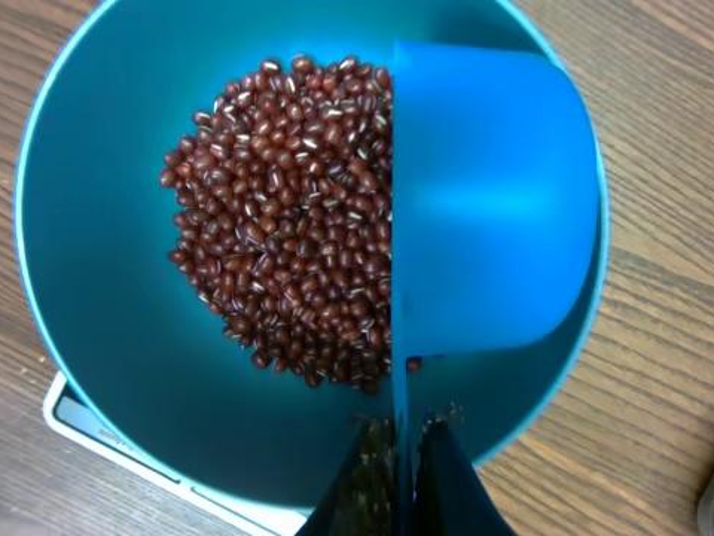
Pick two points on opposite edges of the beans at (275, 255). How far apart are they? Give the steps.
Actual span ≈ 11.8 cm
Opposite edges: (275, 61), (275, 369)
Apparent span = 369 - 61 = 308 px
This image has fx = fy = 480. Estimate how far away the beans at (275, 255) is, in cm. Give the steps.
Depth = focal length · actual span / apparent span = 480 · 11.8 / 308 = 18.4 cm
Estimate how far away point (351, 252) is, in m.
0.184
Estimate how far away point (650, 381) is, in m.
0.255
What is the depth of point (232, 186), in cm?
17.9
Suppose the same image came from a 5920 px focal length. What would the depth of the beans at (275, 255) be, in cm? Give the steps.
Depth = focal length · actual span / apparent span = 5920 · 11.8 / 308 = 226.8 cm
